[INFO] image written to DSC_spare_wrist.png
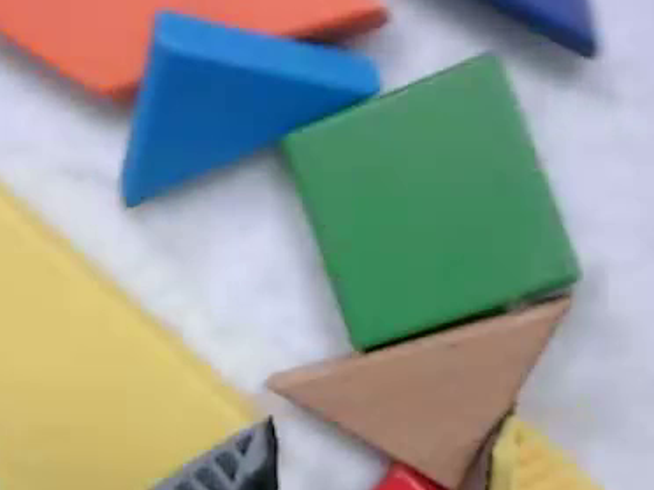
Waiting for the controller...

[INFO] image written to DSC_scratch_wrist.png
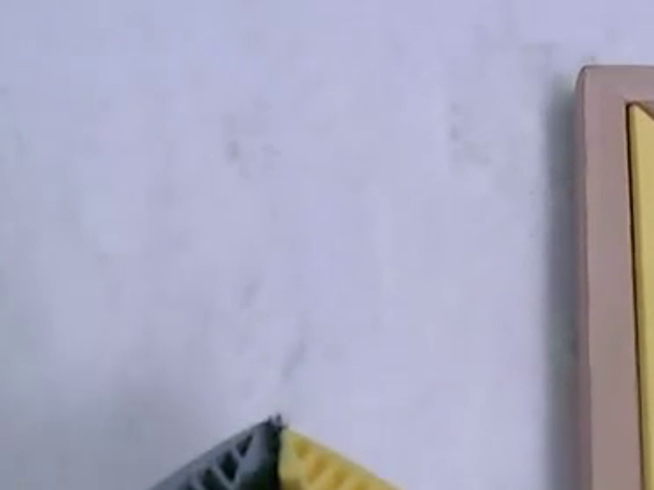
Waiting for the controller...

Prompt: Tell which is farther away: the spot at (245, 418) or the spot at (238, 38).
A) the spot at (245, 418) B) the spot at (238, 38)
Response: B)

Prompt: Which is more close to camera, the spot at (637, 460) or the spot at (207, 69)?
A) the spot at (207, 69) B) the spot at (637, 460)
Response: B)

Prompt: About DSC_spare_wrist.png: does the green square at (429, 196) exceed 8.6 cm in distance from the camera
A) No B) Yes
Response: B)

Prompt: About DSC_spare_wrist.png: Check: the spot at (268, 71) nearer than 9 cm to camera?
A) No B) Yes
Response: A)

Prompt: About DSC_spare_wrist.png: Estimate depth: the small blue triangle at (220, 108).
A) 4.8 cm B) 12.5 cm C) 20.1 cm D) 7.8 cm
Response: B)

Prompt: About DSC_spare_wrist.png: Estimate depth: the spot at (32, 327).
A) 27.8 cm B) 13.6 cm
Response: B)

